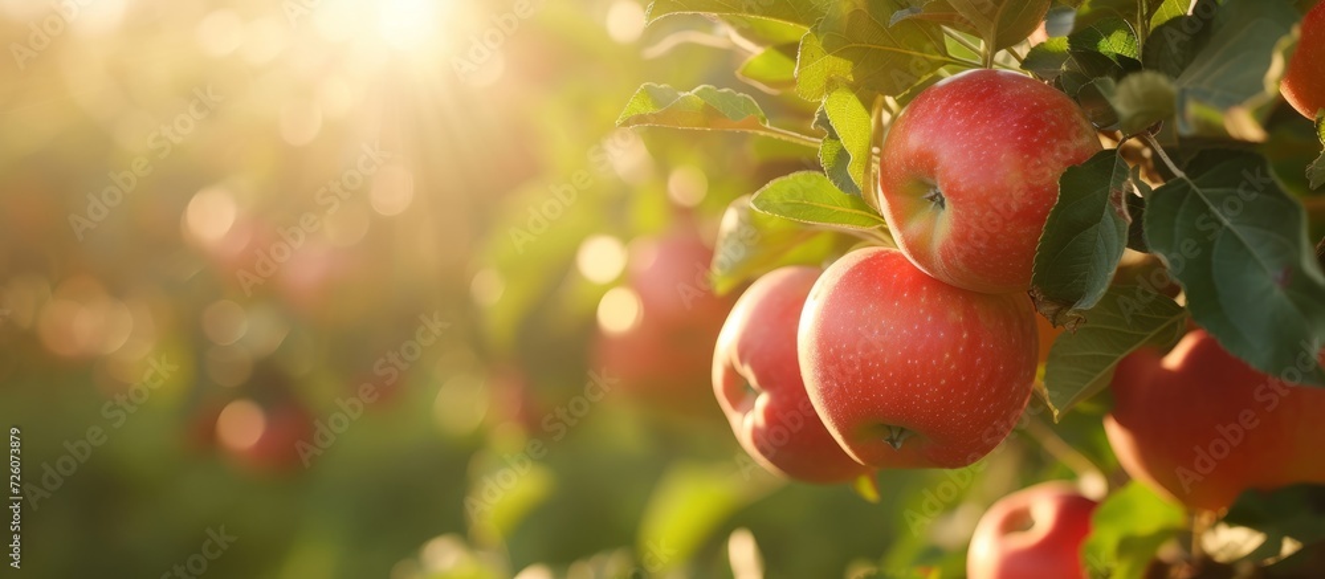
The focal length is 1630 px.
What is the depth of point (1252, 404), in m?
0.583
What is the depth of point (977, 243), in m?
0.481
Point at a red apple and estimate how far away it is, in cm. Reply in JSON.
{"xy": [914, 362], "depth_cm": 51.5}
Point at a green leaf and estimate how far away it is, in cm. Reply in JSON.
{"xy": [701, 110], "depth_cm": 54.5}
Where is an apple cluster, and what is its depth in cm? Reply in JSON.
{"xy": [916, 297], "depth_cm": 51.8}
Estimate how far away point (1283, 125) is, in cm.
61.3
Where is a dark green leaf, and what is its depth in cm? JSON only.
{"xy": [1081, 236], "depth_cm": 46.1}
